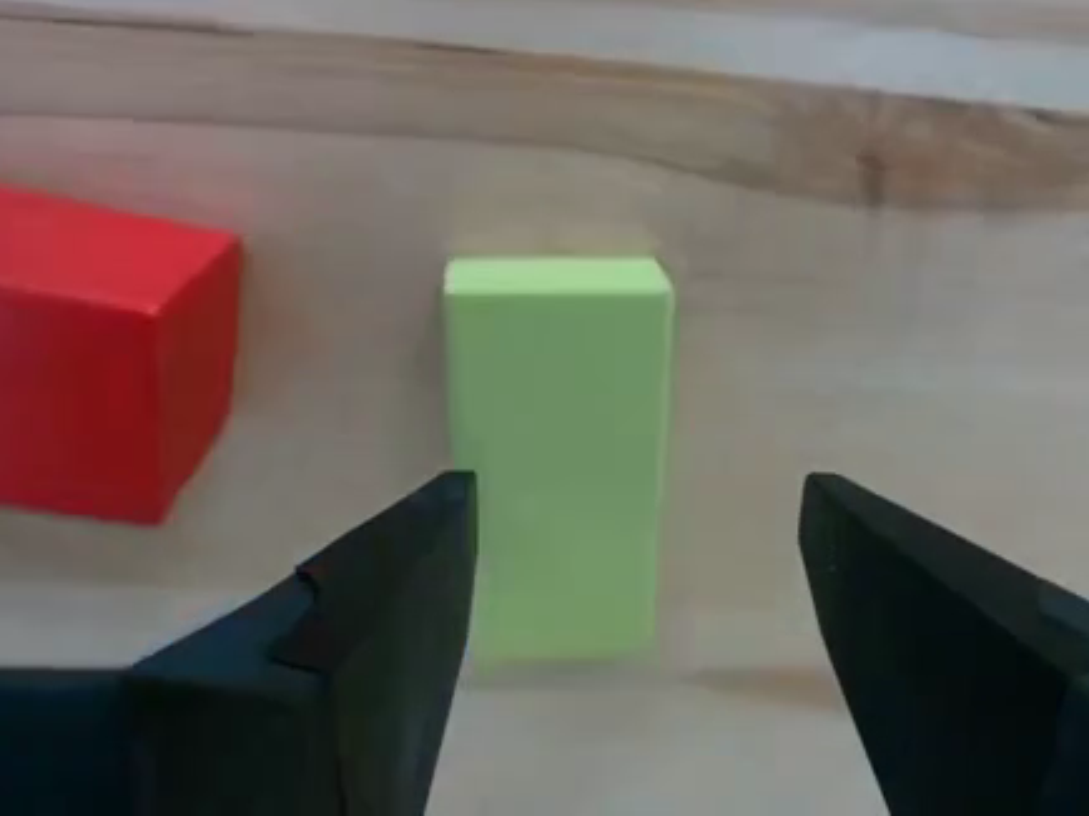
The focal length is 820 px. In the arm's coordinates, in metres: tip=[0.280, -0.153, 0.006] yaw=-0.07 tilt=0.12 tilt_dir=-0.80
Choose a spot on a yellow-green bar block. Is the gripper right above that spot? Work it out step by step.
Yellow-green bar block: pixel (555, 450)
Going straight down, the gripper lands at: (647, 487)
Offset right in the image ≈ -0.013 m
Offset up in the image ≈ 0.007 m
Image right, in the arm's axes = (cos(yaw), sin(yaw)) = (cos(-0.07), sin(-0.07)) = (0.998, -0.070)
Image up, in the arm's axes = (-sin(yaw), cos(yaw)) = (0.070, 0.998)
Move = offset right * image right + offset up * image up = -0.013 * (0.998, -0.070) + 0.007 * (0.070, 0.998) = (-0.012, 0.008) m
Goal = tip + move = (0.280, -0.153) + (-0.012, 0.008) = (0.268, -0.145) m
Distance to move = sqrt((-0.012)^2 + 0.008^2) = 0.014 m
Lined up (within 0.02 m)? 0.014 < 0.02, so yes
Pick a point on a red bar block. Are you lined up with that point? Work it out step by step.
Red bar block: pixel (1, 340)
Going straight down, the gripper lands at: (647, 487)
Offset right in the image ≈ -0.071 m
Offset up in the image ≈ 0.031 m
Image right, in the arm's axes = (cos(yaw), sin(yaw)) = (cos(-0.07), sin(-0.07)) = (0.998, -0.070)
Image up, in the arm's axes = (-sin(yaw), cos(yaw)) = (0.070, 0.998)
Move = offset right * image right + offset up * image up = -0.071 * (0.998, -0.070) + 0.031 * (0.070, 0.998) = (-0.069, 0.036) m
Goal = tip + move = (0.280, -0.153) + (-0.069, 0.036) = (0.211, -0.117) m
Distance to move = sqrt((-0.069)^2 + 0.036^2) = 0.078 m
Lined up (within 0.02 m)? 0.078 >= 0.02, so no
